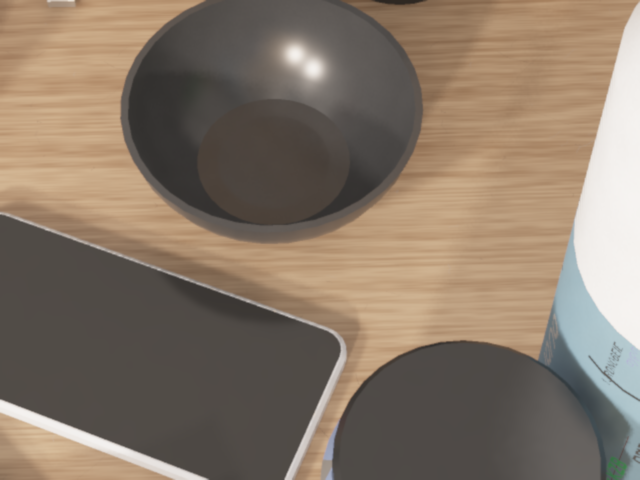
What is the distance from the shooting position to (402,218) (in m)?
0.646

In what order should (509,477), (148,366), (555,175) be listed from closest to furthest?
(509,477) < (148,366) < (555,175)

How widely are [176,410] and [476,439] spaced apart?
165 millimetres

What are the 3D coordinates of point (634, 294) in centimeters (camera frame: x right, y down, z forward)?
(8.3, 1.4, 42.5)

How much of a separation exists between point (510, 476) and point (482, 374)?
0.033 m

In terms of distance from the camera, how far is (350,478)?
45.3 cm

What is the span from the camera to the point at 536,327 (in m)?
0.621

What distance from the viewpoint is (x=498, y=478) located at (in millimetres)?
453

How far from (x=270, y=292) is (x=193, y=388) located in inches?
2.13

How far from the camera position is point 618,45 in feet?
2.274

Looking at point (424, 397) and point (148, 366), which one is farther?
point (148, 366)

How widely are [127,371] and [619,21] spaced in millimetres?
267

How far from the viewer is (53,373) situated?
600 mm

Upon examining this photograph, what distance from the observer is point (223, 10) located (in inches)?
25.69

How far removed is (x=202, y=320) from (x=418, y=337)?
83 mm

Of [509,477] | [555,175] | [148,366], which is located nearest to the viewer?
[509,477]

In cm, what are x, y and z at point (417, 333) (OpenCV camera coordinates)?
(3.7, 3.6, 61.9)

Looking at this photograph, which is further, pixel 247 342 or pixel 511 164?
pixel 511 164

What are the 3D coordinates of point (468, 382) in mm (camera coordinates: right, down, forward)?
(43, 41, 469)

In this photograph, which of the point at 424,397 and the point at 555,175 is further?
the point at 555,175

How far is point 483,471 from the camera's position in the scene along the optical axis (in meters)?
0.454

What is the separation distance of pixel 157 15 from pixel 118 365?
0.573ft

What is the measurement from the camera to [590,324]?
457 millimetres
